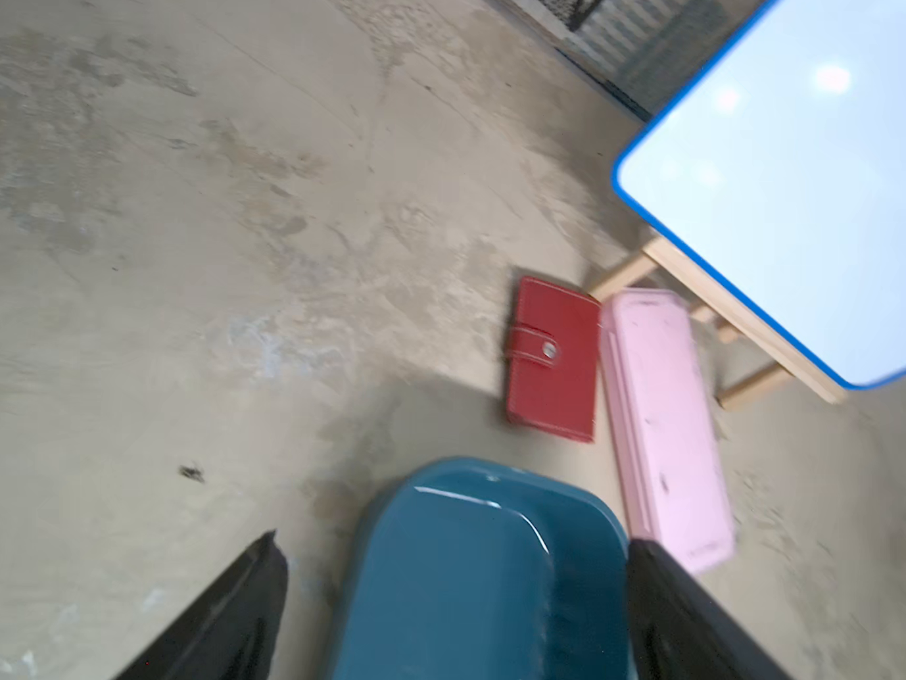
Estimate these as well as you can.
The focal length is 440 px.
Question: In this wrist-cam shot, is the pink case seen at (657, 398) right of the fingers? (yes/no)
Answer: yes

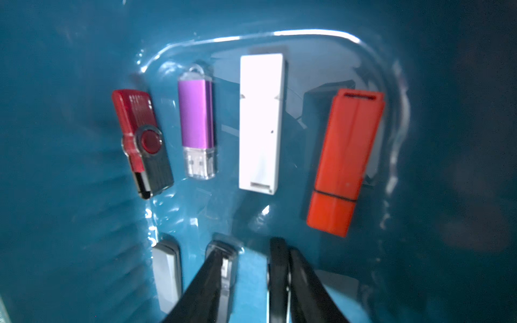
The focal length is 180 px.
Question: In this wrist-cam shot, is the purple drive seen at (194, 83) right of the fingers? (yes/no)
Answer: no

